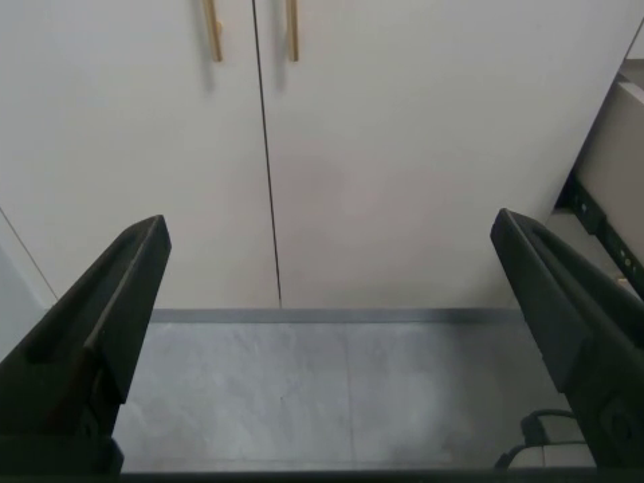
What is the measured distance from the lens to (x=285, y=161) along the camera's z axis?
1.879 ft

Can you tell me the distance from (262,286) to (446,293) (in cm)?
32.3

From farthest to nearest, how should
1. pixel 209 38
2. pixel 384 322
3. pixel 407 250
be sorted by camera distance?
pixel 384 322, pixel 407 250, pixel 209 38

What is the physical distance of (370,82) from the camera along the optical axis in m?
0.505

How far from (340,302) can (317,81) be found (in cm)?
40.6

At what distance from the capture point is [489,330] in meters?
0.884

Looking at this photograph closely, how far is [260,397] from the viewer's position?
75.7 cm

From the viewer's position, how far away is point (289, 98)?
51.4 centimetres

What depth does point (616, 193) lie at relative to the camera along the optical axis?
552mm

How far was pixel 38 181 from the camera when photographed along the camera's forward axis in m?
0.576

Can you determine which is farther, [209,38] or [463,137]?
[463,137]

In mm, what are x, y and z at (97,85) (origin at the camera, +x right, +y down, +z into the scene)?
(-263, -182, 490)

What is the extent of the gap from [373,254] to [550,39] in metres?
0.366

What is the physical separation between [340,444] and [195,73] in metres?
0.594

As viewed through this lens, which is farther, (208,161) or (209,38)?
(208,161)

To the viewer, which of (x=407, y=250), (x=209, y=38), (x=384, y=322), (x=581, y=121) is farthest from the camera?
(x=384, y=322)

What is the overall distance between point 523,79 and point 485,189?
15.8 cm

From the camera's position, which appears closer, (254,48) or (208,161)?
(254,48)

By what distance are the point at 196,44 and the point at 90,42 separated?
116 mm

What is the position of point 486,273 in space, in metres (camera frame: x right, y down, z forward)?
(0.276, 0.053, 0.742)

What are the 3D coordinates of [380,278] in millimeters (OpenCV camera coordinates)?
(98, 63, 741)

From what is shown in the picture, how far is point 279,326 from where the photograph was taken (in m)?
0.866

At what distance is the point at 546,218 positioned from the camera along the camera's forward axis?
2.163 feet
